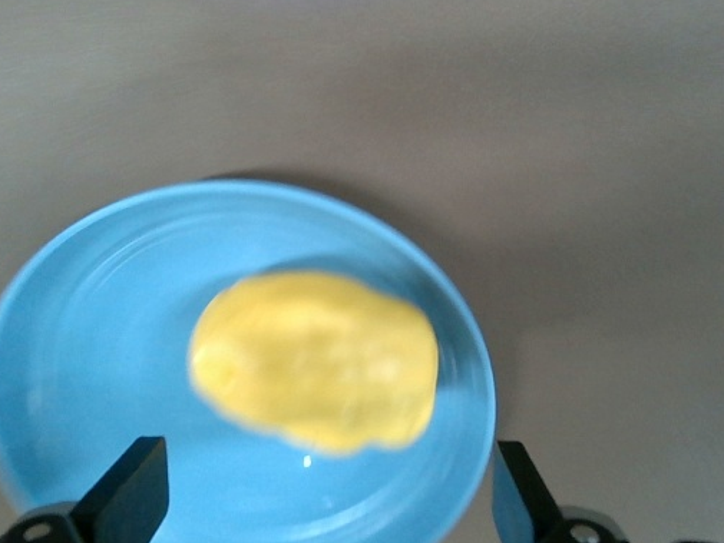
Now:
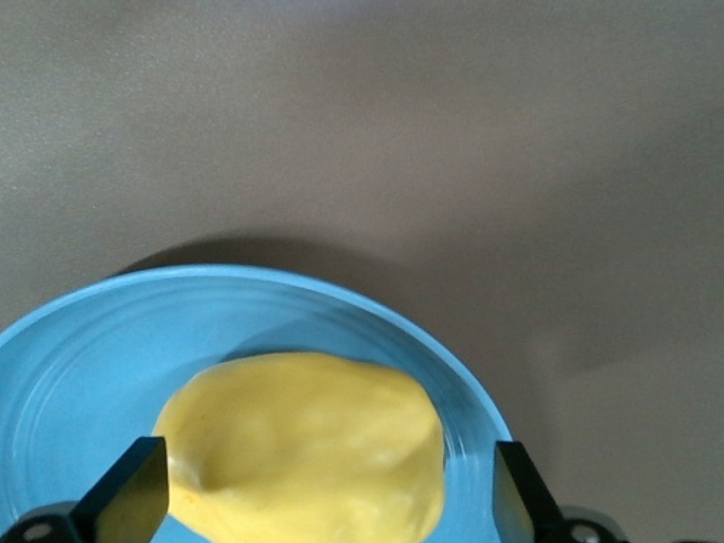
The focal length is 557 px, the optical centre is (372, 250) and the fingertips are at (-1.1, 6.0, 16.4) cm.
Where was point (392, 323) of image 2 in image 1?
[411, 260]
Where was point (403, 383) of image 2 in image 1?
[412, 312]
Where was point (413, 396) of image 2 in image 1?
[419, 322]
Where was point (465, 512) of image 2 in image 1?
[448, 429]
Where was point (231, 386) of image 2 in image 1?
[271, 289]
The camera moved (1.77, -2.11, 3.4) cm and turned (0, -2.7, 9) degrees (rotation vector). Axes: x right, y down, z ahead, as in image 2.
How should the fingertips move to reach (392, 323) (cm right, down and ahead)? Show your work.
Same point in image 1: (411, 260)
Lens distortion: small
Without the rotation = (411, 260) rotated by (0, 2.7, -9) degrees = (438, 252)
Disparity in y = 252 - 323 = -71 px
Pixels from centre = 252 - 250 = 2 px
Depth = (focal length * move down - pixels from centre * move ahead) / disparity = (557 * (-2.11) - 2 * 3.4) / (-71) = (-1175.27 - 6.8) / (-71) = -1182.07 / (-71) = 16.6 cm
Right of the camera = (x - centre x) * depth / focal length = (392 - 372) * 16.6 / 557 = 0.6 cm
Down from the camera = (y - centre y) * depth / focal length = (323 - 250) * 16.6 / 557 = 2.2 cm
Offset = (right, down, depth) - fingertips = (0.6, 2.2, 16.6) - (-1.1, 6.0, 16.4) = (1.7, -3.8, 0.2) cm
Is that point where the fingertips would close? no
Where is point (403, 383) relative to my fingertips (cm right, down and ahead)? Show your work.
Same point in image 1: (412, 312)
Lens distortion: small
Without the rotation = (412, 312) rotated by (0, 2.7, -9) degrees = (448, 303)
Disparity in y = 303 - 383 = -80 px
Pixels from centre = 303 - 250 = 53 px
Depth = (focal length * move down - pixels from centre * move ahead) / disparity = (557 * (-2.11) - 53 * 3.4) / (-80) = (-1175.27 - 180.2) / (-80) = -1355.47 / (-80) = 16.9 cm
Right of the camera = (x - centre x) * depth / focal length = (403 - 372) * 16.9 / 557 = 0.9 cm
Down from the camera = (y - centre y) * depth / focal length = (383 - 250) * 16.9 / 557 = 4.0 cm
Offset = (right, down, depth) - fingertips = (0.9, 4.0, 16.9) - (-1.1, 6.0, 16.4) = (2.0, -2.0, 0.5) cm
Is that point where the fingertips would close? maybe
